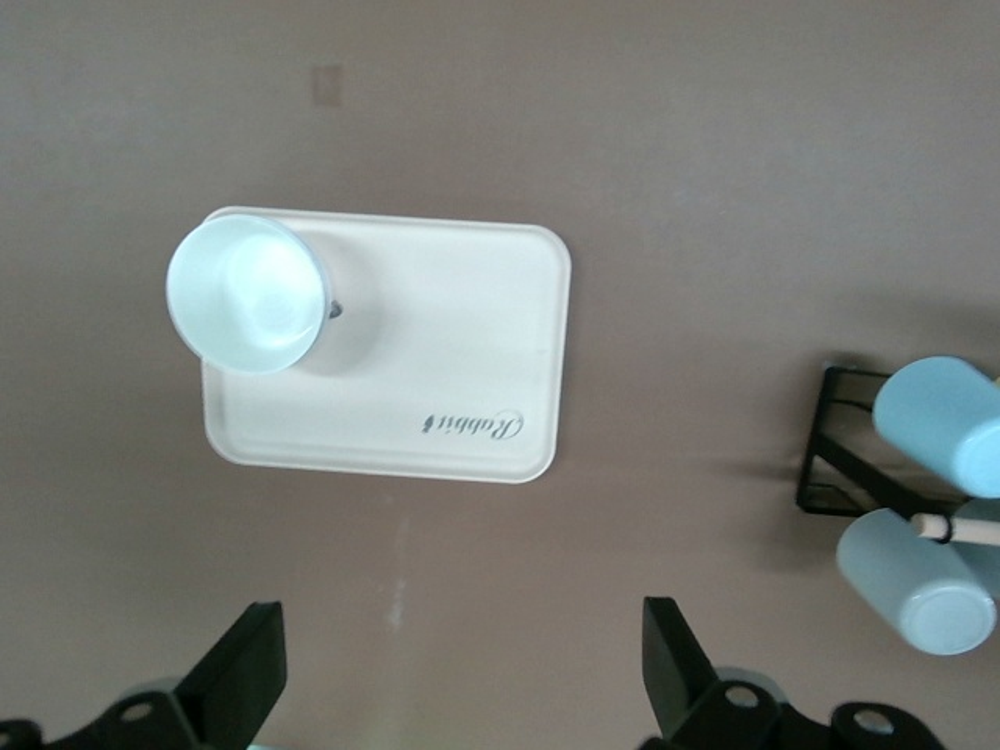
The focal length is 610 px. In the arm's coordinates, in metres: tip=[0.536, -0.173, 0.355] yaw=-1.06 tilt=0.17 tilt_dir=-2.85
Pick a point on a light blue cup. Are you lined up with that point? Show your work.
Light blue cup: at (935, 410)
Going straight down, the gripper lands at: (508, 346)
Error right in the picture ≈ 0.281 m
Error up in the picture ≈ -0.021 m
Picture right, in the arm's axes = (cos(yaw), sin(yaw)) = (cos(-1.06), sin(-1.06)) = (0.489, -0.872)
Picture up, in the arm's axes = (-sin(yaw), cos(yaw)) = (0.872, 0.489)
Move = error right × picture right + error up × picture up = 0.281 × (0.489, -0.872) + (-0.021) × (0.872, 0.489) = (0.119, -0.255) m
Goal = tip + move = (0.536, -0.173) + (0.119, -0.255) = (0.655, -0.428) m
Length of the move = √(0.119² + (-0.255)²) = 0.281 m
Lined up (within 0.02 m)? 0.281 ≥ 0.02, so no
